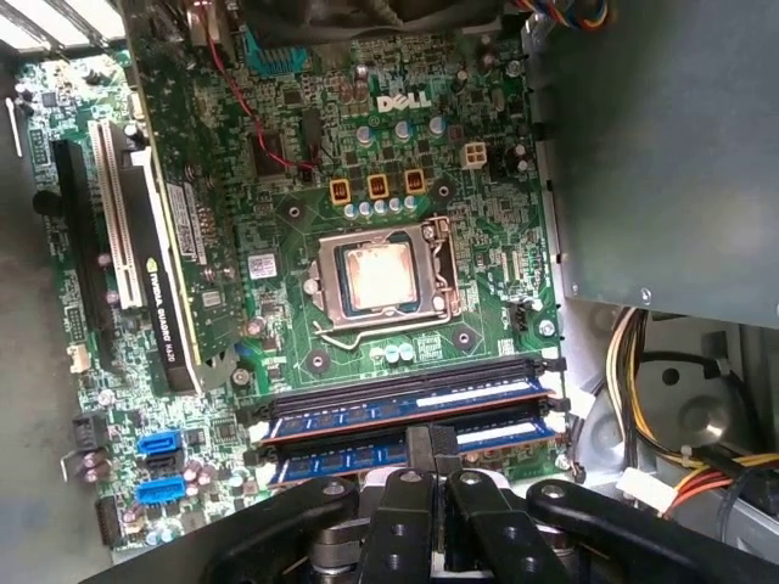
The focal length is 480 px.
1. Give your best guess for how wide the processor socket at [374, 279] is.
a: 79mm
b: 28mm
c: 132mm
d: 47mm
d
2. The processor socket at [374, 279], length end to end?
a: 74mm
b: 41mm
a
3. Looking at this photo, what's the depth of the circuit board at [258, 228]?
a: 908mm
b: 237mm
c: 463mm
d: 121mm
b
